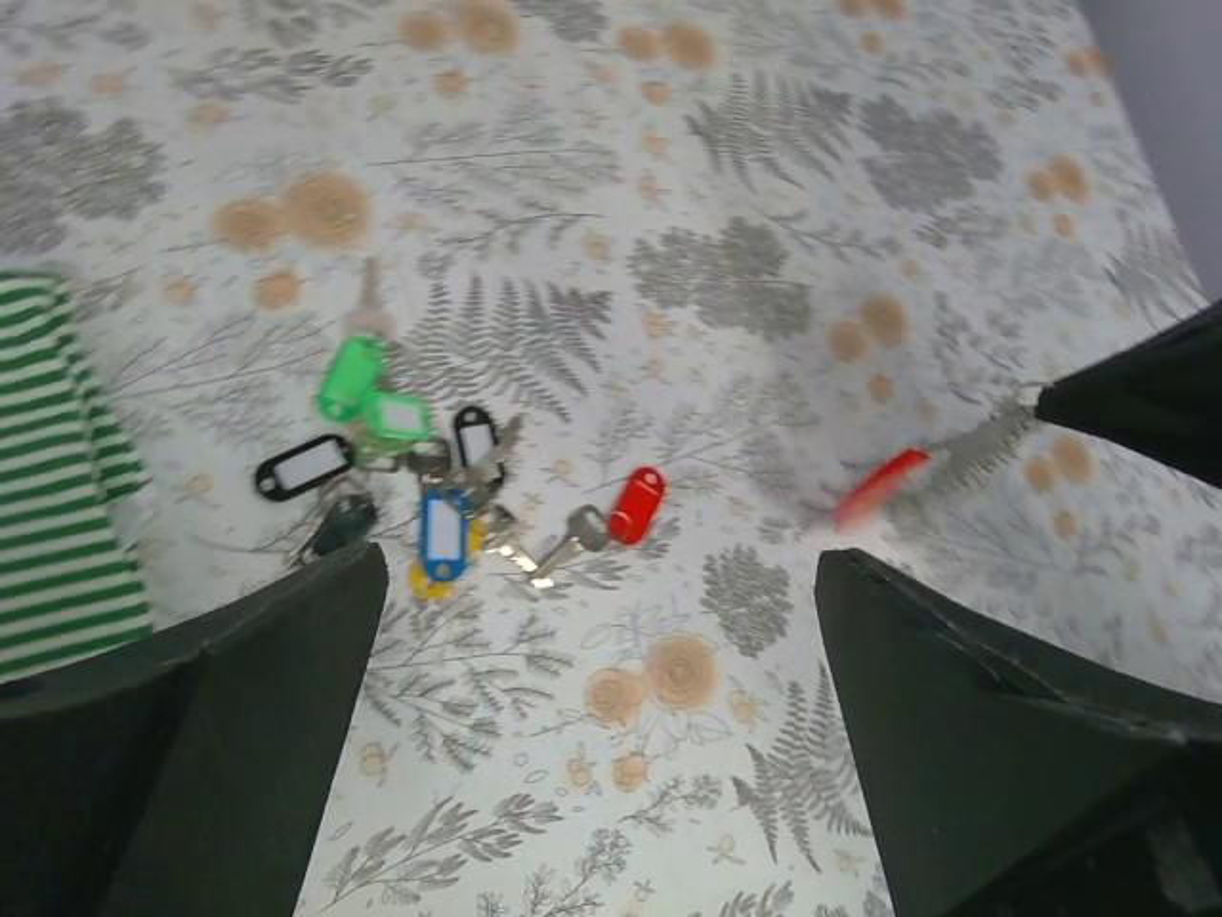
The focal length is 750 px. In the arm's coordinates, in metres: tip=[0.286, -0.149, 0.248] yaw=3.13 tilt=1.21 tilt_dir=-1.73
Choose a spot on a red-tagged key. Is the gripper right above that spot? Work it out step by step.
Red-tagged key: pixel (638, 505)
Going straight down, the gripper lands at: (431, 646)
Offset right in the image ~ 0.105 m
Offset up in the image ~ 0.078 m
Image right, in the arm's axes = (cos(yaw), sin(yaw)) = (cos(3.13), sin(3.13)) = (-1.000, 0.012)
Image up, in the arm's axes = (-sin(yaw), cos(yaw)) = (-0.012, -1.000)
Move = offset right * image right + offset up * image up = 0.105 * (-1.000, 0.012) + 0.078 * (-0.012, -1.000) = (-0.106, -0.077) m
Target = tip + move = (0.286, -0.149) + (-0.106, -0.077) = (0.180, -0.226) m
Length of the move = sqrt((-0.106)**2 + (-0.077)**2) = 0.131 m
Lined up (within 0.02 m)? 0.131 >= 0.02, so no
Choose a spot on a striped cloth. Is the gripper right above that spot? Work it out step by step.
Striped cloth: pixel (73, 600)
Going straight down, the gripper lands at: (431, 646)
Offset right in the image ~ -0.148 m
Offset up in the image ~ 0.013 m
Image right, in the arm's axes = (cos(yaw), sin(yaw)) = (cos(3.13), sin(3.13)) = (-1.000, 0.012)
Image up, in the arm's axes = (-sin(yaw), cos(yaw)) = (-0.012, -1.000)
Move = offset right * image right + offset up * image up = -0.148 * (-1.000, 0.012) + 0.013 * (-0.012, -1.000) = (0.148, -0.015) m
Target = tip + move = (0.286, -0.149) + (0.148, -0.015) = (0.434, -0.164) m
Length of the move = sqrt(0.148**2 + (-0.015)**2) = 0.149 m
Lined up (within 0.02 m)? 0.149 >= 0.02, so no
